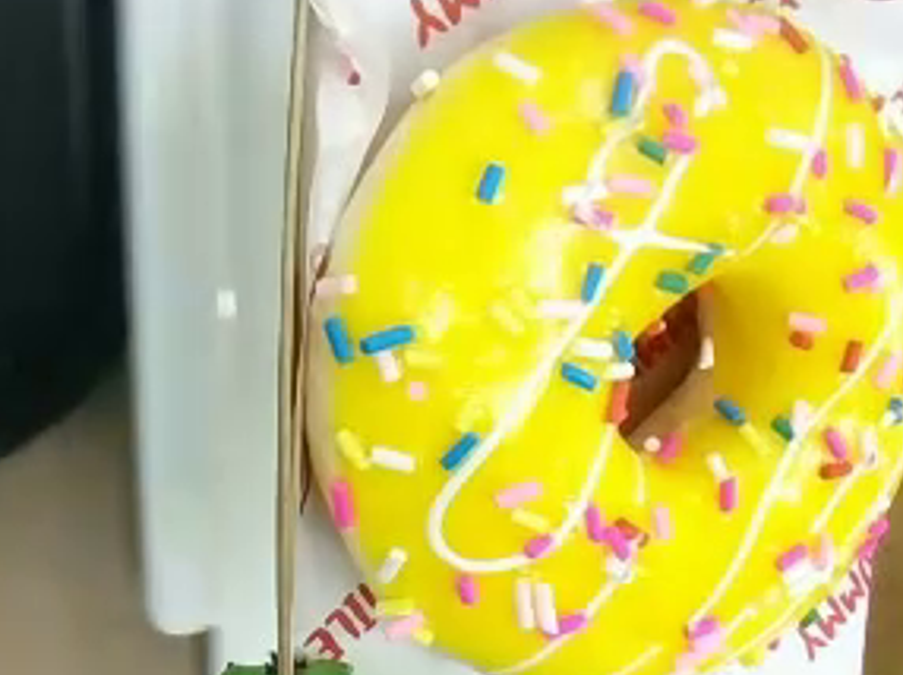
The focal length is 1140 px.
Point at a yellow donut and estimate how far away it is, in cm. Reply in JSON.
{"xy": [645, 149], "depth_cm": 10.9}
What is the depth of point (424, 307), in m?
0.11
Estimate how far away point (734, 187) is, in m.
0.11
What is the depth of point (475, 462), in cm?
11.4
